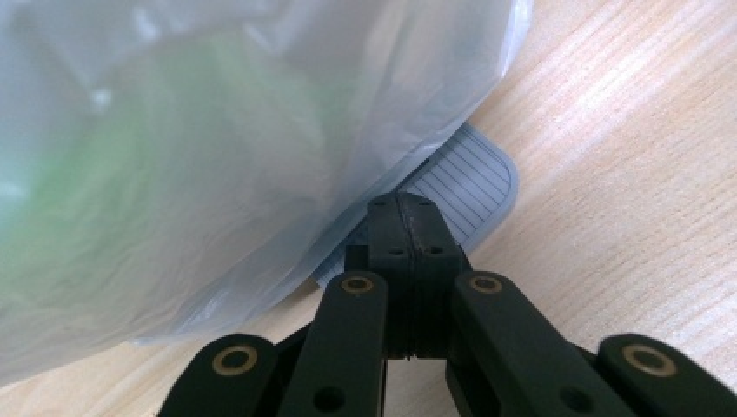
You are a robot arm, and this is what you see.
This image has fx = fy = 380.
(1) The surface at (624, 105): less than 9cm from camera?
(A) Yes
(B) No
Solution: B
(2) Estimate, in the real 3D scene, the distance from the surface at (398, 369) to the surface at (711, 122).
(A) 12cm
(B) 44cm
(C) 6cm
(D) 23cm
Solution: A
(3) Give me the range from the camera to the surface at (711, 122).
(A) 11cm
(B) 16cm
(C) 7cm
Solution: A
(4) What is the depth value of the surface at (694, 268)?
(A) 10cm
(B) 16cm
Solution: A
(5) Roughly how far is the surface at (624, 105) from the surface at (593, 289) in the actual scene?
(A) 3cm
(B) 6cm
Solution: B
